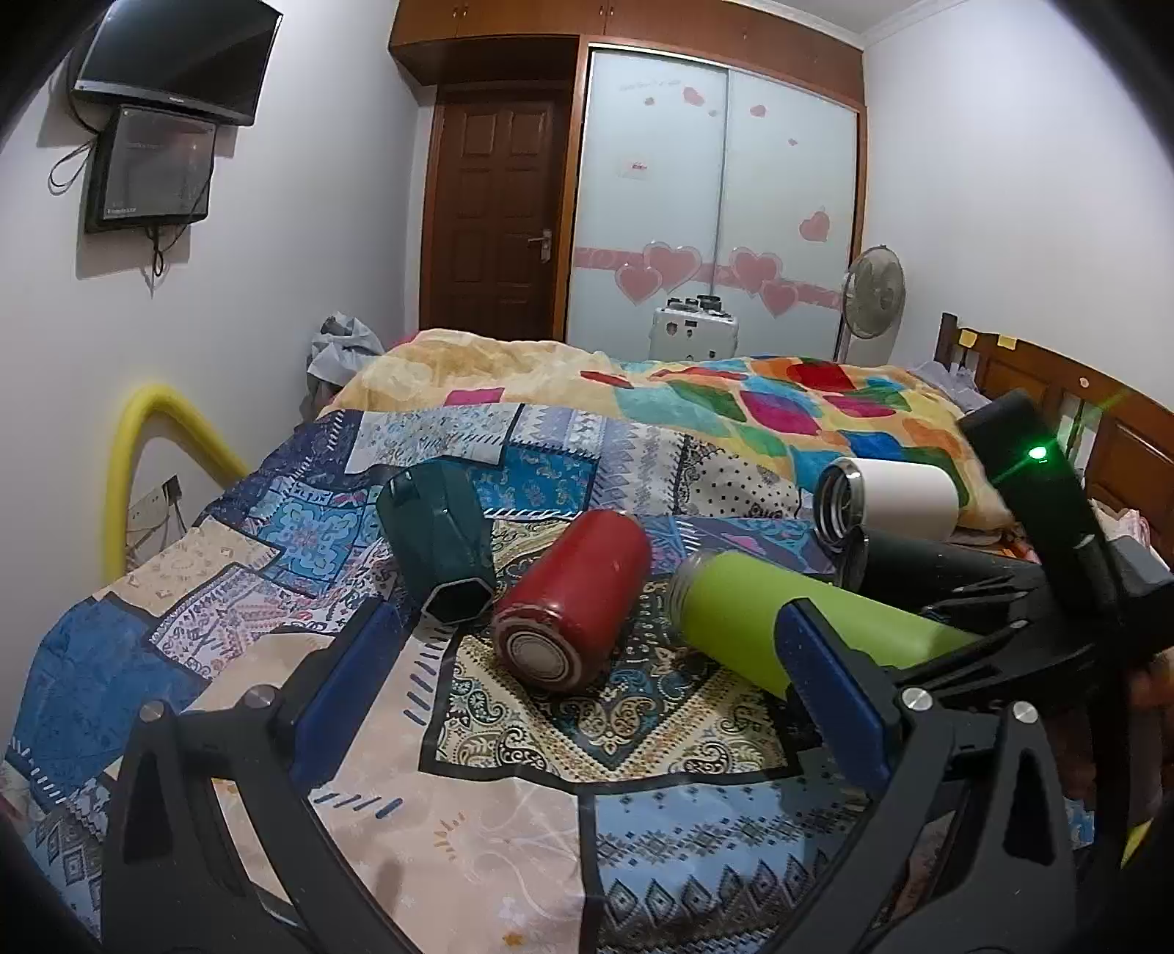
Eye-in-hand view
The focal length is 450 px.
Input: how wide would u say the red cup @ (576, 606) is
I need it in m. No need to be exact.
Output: The red cup @ (576, 606): about 0.06 meters.
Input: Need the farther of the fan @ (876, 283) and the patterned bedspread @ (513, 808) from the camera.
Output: The fan sits farther back.
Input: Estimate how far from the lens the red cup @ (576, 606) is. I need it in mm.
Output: The red cup @ (576, 606) sits about 203 millimeters away.
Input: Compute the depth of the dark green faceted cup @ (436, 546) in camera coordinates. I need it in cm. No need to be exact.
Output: The dark green faceted cup @ (436, 546) sits about 24 centimeters away.
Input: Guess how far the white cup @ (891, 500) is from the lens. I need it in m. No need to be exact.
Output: I'd estimate 0.31 meters.
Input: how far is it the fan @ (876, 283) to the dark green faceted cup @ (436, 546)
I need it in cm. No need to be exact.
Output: Just about 199 centimeters.
